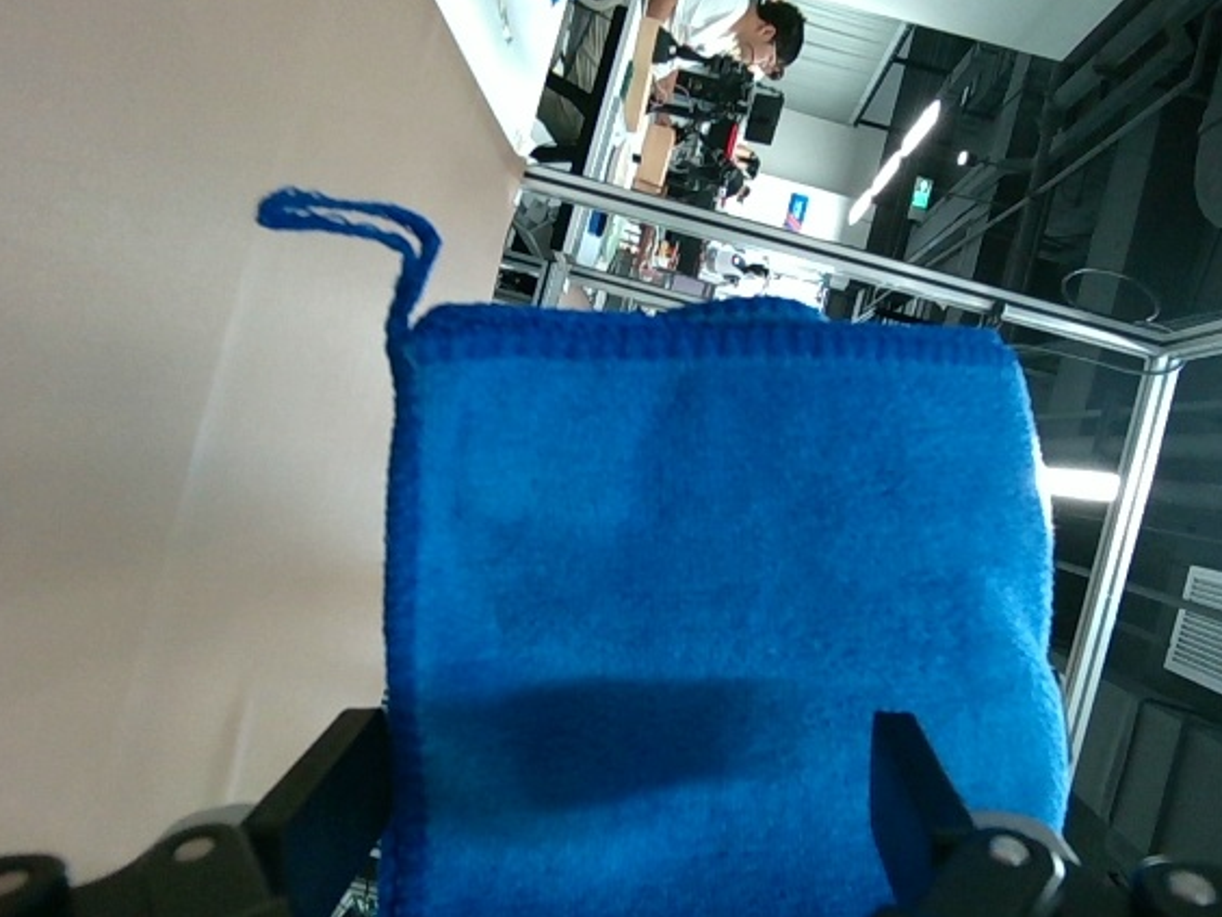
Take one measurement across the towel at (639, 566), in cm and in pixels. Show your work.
Physical span ~ 11.8 cm
Opposite edges: (385, 584), (1049, 538)
Span in the image = sqrt((1049 - 385)**2 + (584 - 538)**2) = 666 px
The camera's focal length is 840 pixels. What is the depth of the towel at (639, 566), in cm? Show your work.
Depth = focal length * physical span / span in the image = 840 * 11.8 / 666 = 14.9 cm
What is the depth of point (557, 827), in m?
0.145
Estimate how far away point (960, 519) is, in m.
0.154
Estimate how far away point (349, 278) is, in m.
0.835
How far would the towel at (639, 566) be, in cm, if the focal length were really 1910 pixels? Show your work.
Depth = focal length * physical span / span in the image = 1910 * 11.8 / 666 = 33.8 cm
